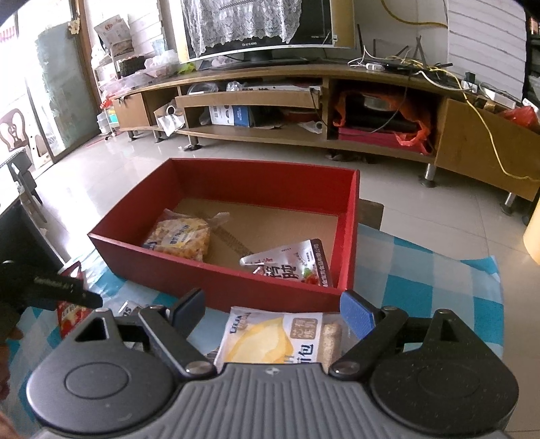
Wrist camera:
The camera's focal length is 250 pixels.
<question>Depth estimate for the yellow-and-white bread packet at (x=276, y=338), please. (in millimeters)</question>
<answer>Maybe 163 millimeters.</answer>
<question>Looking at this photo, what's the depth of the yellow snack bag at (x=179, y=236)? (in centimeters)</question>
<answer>The yellow snack bag at (x=179, y=236) sits about 27.1 centimeters away.</answer>
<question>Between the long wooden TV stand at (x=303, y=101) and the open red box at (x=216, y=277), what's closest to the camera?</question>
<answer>The nearer one is the open red box.</answer>
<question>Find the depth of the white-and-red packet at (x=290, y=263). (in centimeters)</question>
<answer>25.5 centimeters.</answer>
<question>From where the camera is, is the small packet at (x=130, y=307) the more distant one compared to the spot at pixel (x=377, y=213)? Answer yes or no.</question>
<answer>No</answer>
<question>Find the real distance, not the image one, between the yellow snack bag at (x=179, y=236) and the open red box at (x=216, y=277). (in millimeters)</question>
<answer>Roughly 102 millimeters.</answer>
